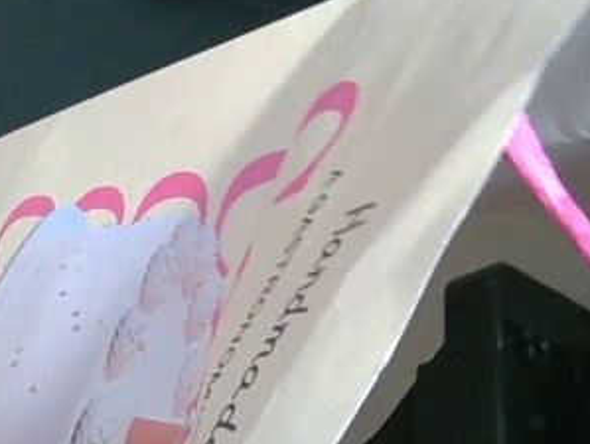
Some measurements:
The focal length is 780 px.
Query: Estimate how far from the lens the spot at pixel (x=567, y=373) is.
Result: 16.7 centimetres
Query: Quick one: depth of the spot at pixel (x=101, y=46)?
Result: 42.5 centimetres
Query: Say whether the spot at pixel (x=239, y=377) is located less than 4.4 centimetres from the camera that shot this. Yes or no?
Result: no
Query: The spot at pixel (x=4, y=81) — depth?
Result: 41.8 centimetres
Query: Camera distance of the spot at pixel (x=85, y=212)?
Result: 18.7 centimetres
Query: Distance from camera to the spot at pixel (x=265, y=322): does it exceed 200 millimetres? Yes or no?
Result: no
